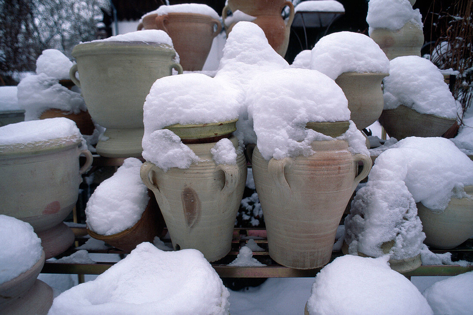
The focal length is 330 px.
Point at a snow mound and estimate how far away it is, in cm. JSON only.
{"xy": [118, 200], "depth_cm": 101.7}
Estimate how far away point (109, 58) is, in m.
1.13
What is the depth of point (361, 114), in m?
1.10
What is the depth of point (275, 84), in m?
0.88
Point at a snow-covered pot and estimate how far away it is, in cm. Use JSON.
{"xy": [307, 200], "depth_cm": 87.9}
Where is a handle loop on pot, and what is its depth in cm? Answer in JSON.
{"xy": [365, 168], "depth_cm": 89.6}
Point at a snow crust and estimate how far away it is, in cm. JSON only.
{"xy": [348, 55], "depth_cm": 103.7}
